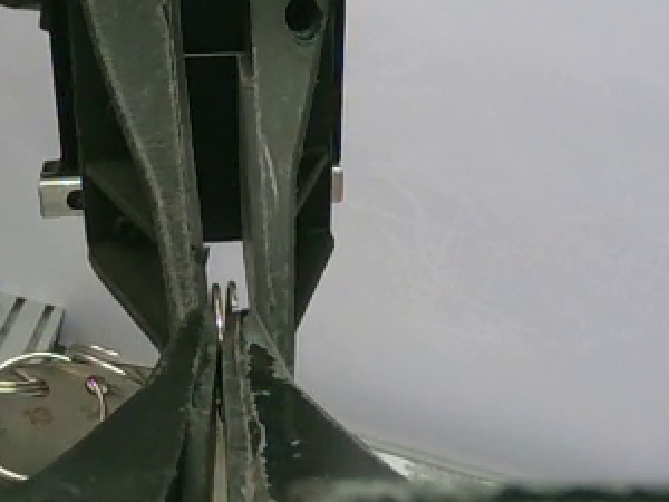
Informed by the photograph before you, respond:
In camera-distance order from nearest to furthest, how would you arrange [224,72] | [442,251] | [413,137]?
[224,72], [413,137], [442,251]

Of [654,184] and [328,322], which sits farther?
[328,322]

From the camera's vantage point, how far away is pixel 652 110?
797 millimetres

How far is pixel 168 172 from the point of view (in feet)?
0.550

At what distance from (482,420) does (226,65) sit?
80.3cm

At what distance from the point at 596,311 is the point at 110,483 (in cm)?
86.3

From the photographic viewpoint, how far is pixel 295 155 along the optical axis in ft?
0.571

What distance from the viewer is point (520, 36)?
76.0 centimetres

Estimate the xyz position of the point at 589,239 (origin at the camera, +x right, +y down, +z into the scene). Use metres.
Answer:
(0.237, -0.011, 0.855)

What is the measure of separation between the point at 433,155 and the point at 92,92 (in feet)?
2.066

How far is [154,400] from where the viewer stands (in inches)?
3.89

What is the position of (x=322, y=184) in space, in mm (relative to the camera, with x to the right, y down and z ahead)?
(-3, -17, 220)

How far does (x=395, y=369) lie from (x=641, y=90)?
1.165 feet

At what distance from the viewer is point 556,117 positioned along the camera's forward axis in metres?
0.796

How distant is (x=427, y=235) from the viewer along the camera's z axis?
845 mm

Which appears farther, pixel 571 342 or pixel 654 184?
pixel 571 342

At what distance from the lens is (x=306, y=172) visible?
8.29 inches

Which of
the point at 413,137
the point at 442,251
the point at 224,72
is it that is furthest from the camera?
the point at 442,251

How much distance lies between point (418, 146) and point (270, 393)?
71.3 centimetres

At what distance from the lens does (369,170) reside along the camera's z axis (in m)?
0.812

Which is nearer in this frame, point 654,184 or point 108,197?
point 108,197

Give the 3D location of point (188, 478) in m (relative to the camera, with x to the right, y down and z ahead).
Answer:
(-0.013, 0.021, 0.079)

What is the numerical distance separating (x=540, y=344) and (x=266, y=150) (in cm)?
77.6
